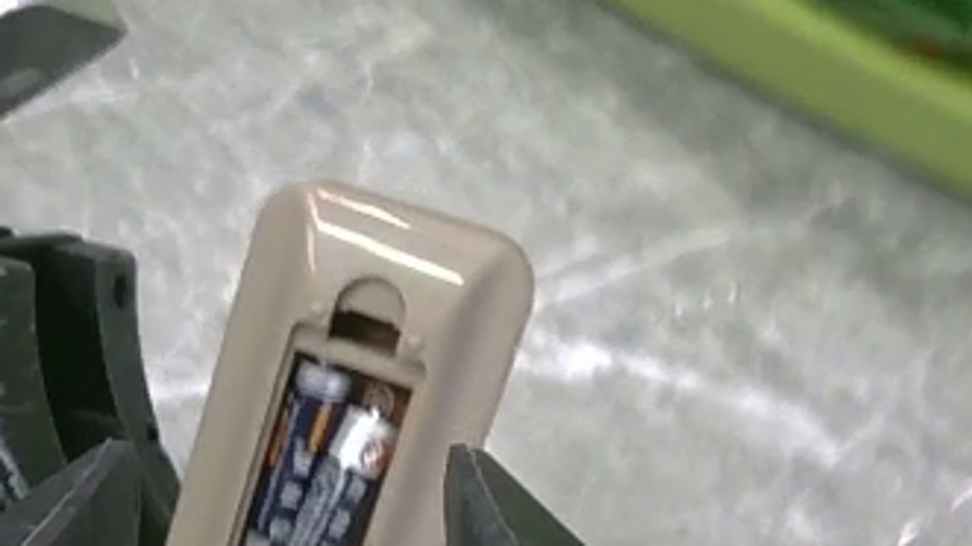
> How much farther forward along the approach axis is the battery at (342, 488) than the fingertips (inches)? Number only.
0.9
